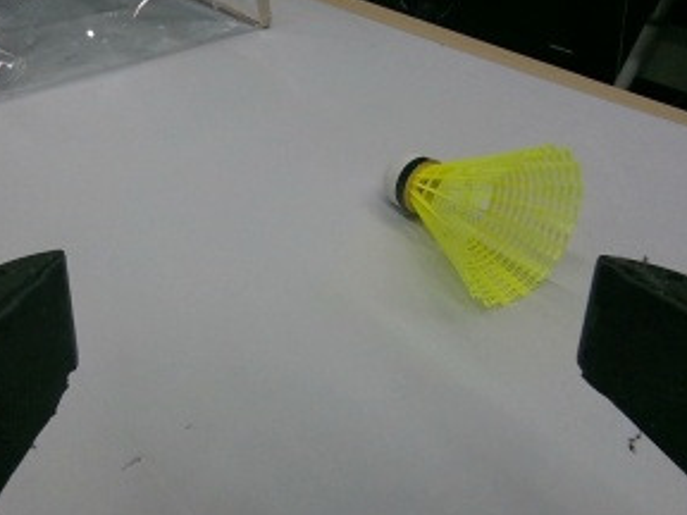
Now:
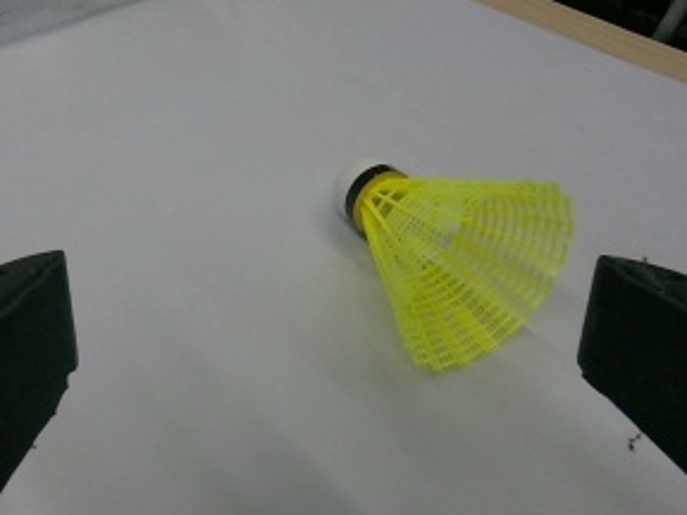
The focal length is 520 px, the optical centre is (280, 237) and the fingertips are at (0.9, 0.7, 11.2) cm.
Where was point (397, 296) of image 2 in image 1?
[450, 254]
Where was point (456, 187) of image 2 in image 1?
[485, 164]
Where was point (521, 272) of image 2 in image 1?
[542, 233]
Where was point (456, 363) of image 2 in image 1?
[500, 302]
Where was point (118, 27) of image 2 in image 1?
[175, 68]
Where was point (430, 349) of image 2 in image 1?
[479, 291]
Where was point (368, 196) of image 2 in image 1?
[417, 178]
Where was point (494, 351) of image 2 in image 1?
[527, 295]
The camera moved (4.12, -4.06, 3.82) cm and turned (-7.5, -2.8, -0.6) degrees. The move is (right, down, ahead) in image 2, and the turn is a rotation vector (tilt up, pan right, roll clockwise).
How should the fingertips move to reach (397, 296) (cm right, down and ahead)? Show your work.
In image 1: (450, 254)
Lens distortion: small
With the camera's turn undone = (450, 254) rotated by (7.5, 2.8, 0.6) degrees = (480, 187)
Disparity in y = 187 - 296 = -109 px
Pixels from centre = 187 - 237 = -50 px
Depth = (focal length · move down - pixels from centre · move ahead) / disparity = (520 · (-4.06) - (-50) · 3.82) / (-109) = (-2111.2 - (-191)) / (-109) = -1920.2 / (-109) = 17.6 cm
Right of the camera = (x - centre x) · depth / focal length = (397 - 280) · 17.6 / 520 = 4.0 cm
Down from the camera = (y - centre y) · depth / focal length = (296 - 237) · 17.6 / 520 = 2.0 cm
Offset = (right, down, depth) - fingertips = (4.0, 2.0, 17.6) - (0.9, 0.7, 11.2) = (3.1, 1.3, 6.4) cm
If I closed now, would that point be between the fingertips? no
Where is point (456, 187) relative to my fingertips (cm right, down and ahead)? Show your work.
In image 1: (485, 164)
Lens distortion: small
With the camera's turn undone = (485, 164) rotated by (7.5, 2.8, 0.6) degrees = (522, 93)
Disparity in y = 93 - 187 = -94 px
Pixels from centre = 93 - 237 = -144 px
Depth = (focal length · move down - pixels from centre · move ahead) / disparity = (520 · (-4.06) - (-144) · 3.82) / (-94) = (-2111.2 - (-550.08)) / (-94) = -1561.12 / (-94) = 16.6 cm
Right of the camera = (x - centre x) · depth / focal length = (456 - 280) · 16.6 / 520 = 5.6 cm
Down from the camera = (y - centre y) · depth / focal length = (187 - 237) · 16.6 / 520 = -1.6 cm
Offset = (right, down, depth) - fingertips = (5.6, -1.6, 16.6) - (0.9, 0.7, 11.2) = (4.7, -2.3, 5.4) cm
If I closed now, would that point be between the fingertips? no
